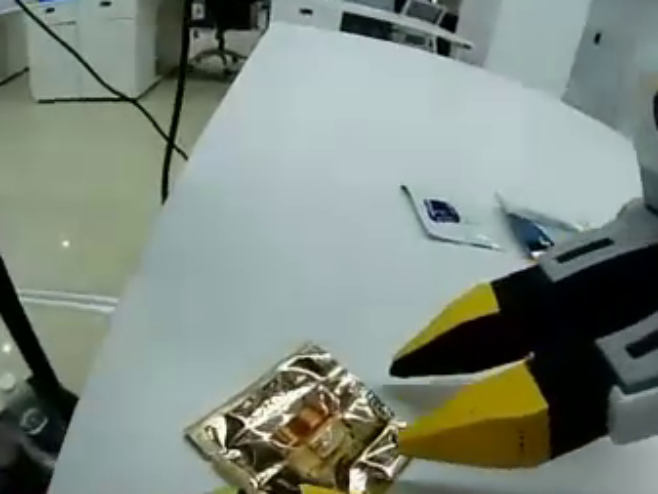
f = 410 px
nearer to lens (the point at <370, 469> / the white table seen at <301, 159>) ... The point at <370, 469>.
the crinkled gold foil sachet seen at <295, 428> z distance from camera ... 12.2 cm.
sensor-to-point at <444, 51> distance ... 271.2 cm.
the point at <315, 229> distance from lens ... 22.2 cm.
estimated depth of the point at <442, 49> ... 274.7 cm.
